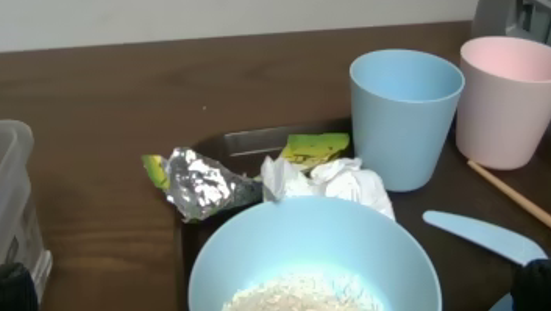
### I'd like the distance from the camera to the bowl seen at x=309, y=233. Use inches.
Around 11.2 inches

### Left/right offset of the blue cup seen at x=406, y=83 with respect to the end effector (inches)?
3.7 inches right

### Is the closest approach of the TCP's axis to the bowl seen at x=309, y=233 within 2 inches?
No

### my fingertips and the pink cup seen at x=494, y=116, less than 20 inches apart?
Yes

